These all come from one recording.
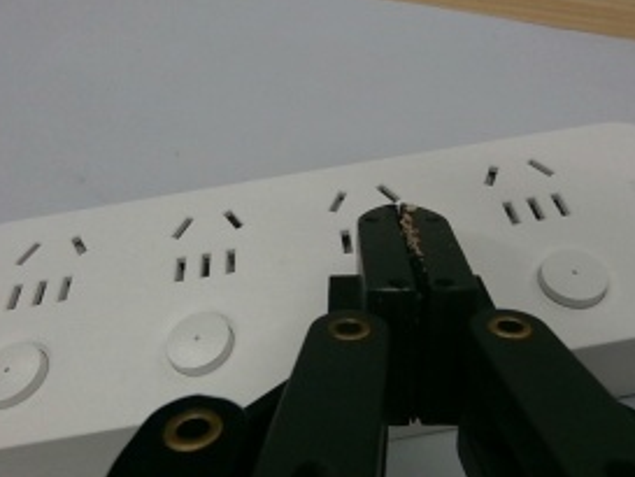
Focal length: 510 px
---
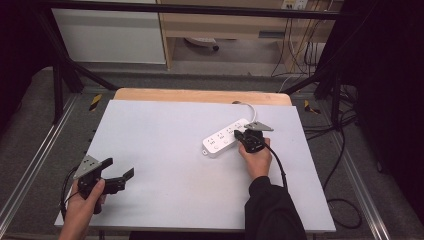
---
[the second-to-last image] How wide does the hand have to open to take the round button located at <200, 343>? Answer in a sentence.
In reality, the round button located at <200, 343> is 14 mm wide.
